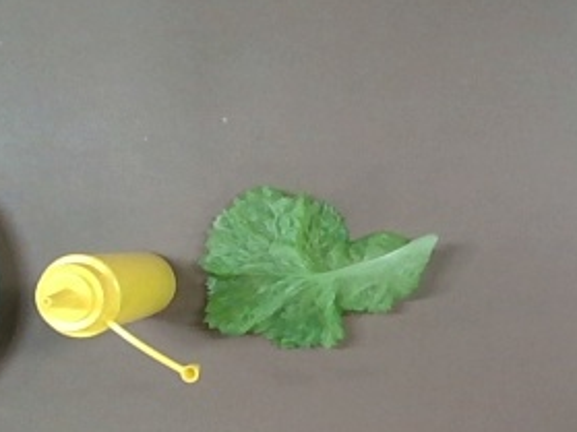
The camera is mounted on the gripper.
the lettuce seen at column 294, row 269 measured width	0.142 m
